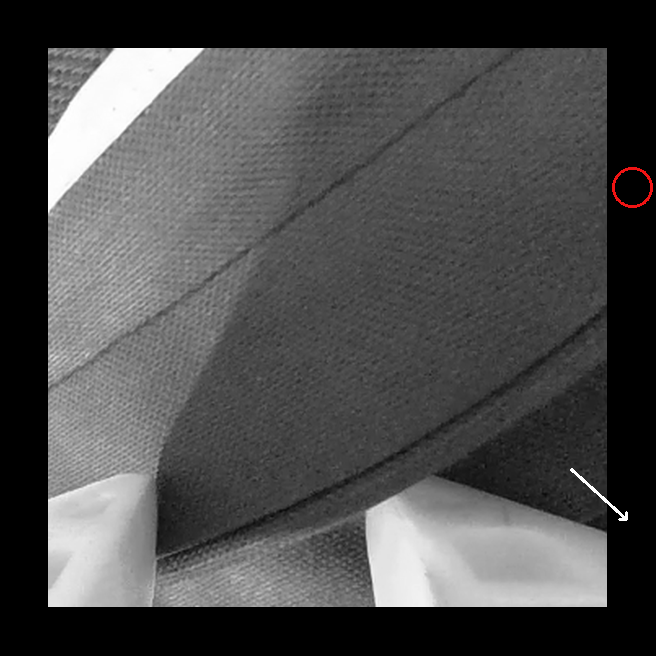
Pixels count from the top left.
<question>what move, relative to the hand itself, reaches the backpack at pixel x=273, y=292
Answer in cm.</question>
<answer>0.1 centimeters to the right, 3.3 centimeters up, 0.4 centimeters forward</answer>
